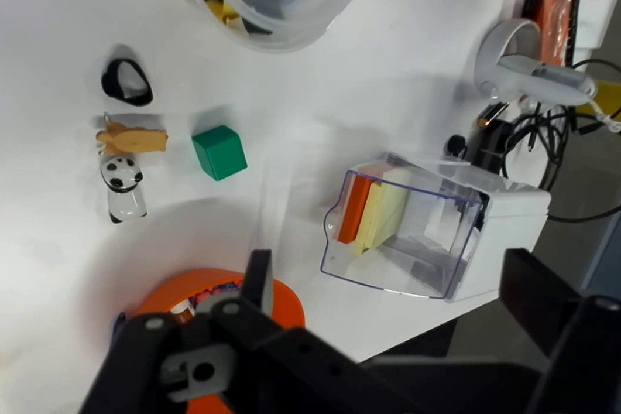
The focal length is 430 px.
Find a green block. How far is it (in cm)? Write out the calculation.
Location: (218, 146)
Opposite edges: (211, 129), (229, 175)
Apparent span = sqrt((229 - 211)**2 + (175 - 129)**2) = 49 px
Physical span ~ 3.9 cm
Depth = focal length * physical span / apparent span = 430 * 3.9 / 49 = 34.2 cm
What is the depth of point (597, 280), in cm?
343.1
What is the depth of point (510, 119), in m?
0.593
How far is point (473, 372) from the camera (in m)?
0.093
